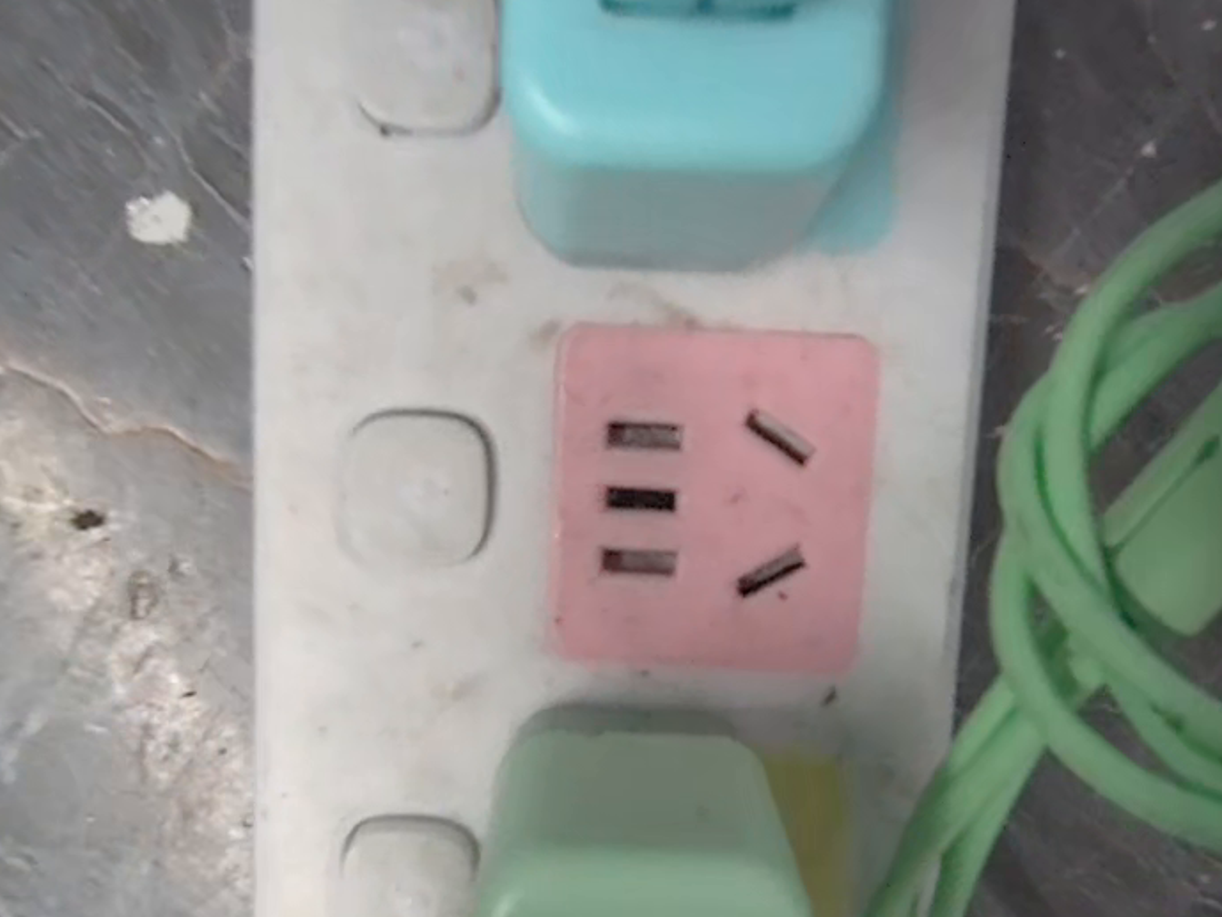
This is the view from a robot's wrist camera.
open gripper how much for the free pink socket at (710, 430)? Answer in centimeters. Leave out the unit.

3.3

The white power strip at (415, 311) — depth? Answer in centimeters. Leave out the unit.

12.5

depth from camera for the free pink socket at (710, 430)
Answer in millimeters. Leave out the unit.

126

